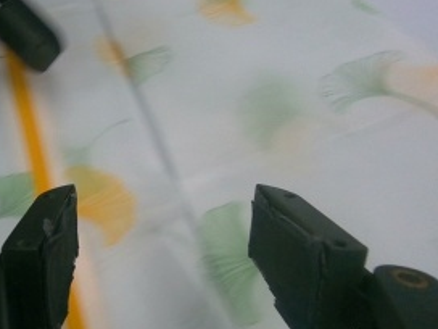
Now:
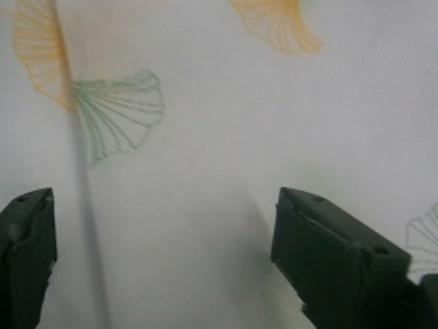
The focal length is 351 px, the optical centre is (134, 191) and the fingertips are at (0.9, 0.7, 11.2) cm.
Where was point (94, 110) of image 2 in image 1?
[139, 70]
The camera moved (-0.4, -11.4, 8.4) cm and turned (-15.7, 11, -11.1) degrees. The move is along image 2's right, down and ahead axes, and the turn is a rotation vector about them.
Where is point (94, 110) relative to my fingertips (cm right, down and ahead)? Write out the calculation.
Match in image 1: (139, 70)
Lens distortion: small
Corrected for the turn = (139, 70) rotated by (15.7, -11, 11.1) degrees = (104, -57)
Parallax in y = -57 − 110 = -167 px
Pixels from centre = -57 − 191 = -248 px
Depth = (focal length × move down − pixels from centre × move ahead) ÷ parallax = (351 × (-11.4) − (-248) × 8.4) ÷ (-167) = (-4001.4 − (-2083.2)) ÷ (-167) = -1918.2 ÷ (-167) = 11.5 cm
Right of the camera = (x − centre x) × depth ÷ focal length = (94 − 134) × 11.5 ÷ 351 = -1.3 cm
Down from the camera = (y − centre y) × depth ÷ focal length = (110 − 191) × 11.5 ÷ 351 = -2.7 cm
Offset = (right, down, depth) − fingertips = (-1.3, -2.7, 11.5) − (0.9, 0.7, 11.2) = (-2.2, -3.4, 0.3) cm
Would closing now pinch that exact spot? no
